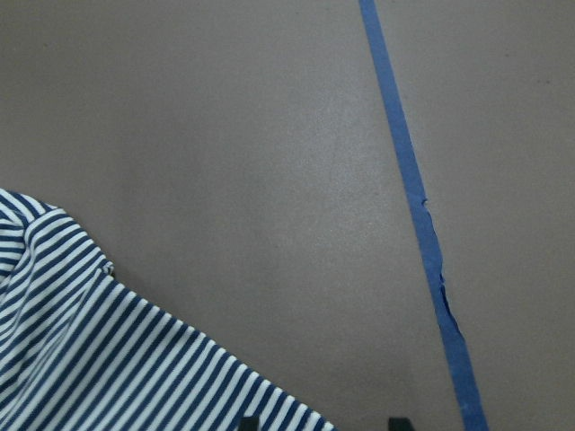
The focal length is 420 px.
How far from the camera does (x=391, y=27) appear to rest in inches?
10.58

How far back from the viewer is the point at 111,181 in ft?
0.76

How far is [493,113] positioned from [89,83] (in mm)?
246

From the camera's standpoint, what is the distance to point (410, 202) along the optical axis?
0.715 feet

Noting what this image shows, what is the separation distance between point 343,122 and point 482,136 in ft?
0.26

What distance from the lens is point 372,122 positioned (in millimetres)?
239

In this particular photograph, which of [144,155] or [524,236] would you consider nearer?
[524,236]

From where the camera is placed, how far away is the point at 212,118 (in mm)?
246

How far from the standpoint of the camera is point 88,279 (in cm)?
20.7

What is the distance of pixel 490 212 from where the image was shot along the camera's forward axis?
0.700 ft

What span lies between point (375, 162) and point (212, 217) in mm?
94

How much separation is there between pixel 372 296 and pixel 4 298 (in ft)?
0.59

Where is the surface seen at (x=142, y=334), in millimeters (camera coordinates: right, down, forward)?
(-67, 56, 191)

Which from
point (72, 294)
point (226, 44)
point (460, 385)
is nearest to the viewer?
point (460, 385)

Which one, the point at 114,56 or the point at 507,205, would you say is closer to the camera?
the point at 507,205

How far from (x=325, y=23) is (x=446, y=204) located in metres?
0.14

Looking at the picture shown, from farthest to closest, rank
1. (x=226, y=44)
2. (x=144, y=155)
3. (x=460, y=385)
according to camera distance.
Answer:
1. (x=226, y=44)
2. (x=144, y=155)
3. (x=460, y=385)

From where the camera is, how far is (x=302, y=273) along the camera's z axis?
205 mm

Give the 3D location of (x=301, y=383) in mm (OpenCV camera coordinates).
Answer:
(6, 76, 185)

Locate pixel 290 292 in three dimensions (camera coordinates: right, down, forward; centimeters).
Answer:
(0.1, 3.8, 20.2)

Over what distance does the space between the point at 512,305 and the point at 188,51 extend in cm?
23.7

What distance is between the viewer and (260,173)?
23.0cm

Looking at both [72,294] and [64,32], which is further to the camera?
[64,32]
